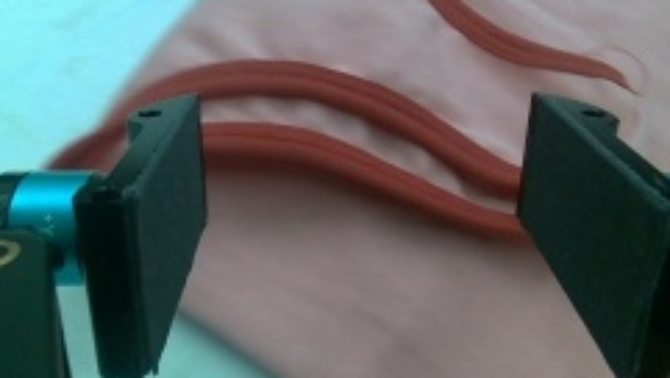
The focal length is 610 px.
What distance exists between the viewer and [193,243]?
0.322ft

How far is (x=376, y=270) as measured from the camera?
0.511 ft

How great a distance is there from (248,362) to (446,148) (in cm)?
7.5

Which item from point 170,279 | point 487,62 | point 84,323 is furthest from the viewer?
point 487,62

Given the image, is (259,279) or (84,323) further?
(259,279)

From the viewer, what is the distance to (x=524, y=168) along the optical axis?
0.117 metres

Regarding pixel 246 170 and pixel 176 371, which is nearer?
pixel 176 371

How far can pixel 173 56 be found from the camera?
16.9cm

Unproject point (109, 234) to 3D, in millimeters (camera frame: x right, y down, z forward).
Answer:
(-28, 6, 73)

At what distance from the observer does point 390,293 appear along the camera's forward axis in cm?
15.3

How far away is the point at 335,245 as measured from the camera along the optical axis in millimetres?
158

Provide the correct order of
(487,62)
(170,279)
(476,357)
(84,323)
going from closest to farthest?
(170,279)
(84,323)
(476,357)
(487,62)

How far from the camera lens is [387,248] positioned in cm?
15.9

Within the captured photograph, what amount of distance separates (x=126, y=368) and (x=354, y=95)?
9.9cm

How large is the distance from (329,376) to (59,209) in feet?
0.266

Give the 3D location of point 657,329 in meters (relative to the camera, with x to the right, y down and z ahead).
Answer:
(0.041, 0.018, 0.080)

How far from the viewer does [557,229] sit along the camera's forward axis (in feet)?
0.327

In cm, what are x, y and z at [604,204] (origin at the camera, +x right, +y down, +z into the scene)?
(3.8, 0.2, 8.7)

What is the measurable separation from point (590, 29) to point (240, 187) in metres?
0.138

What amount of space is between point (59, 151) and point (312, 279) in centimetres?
7.6

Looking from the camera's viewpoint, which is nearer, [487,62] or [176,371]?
[176,371]

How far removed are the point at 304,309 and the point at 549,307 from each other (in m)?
0.062

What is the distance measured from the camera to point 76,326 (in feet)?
0.411
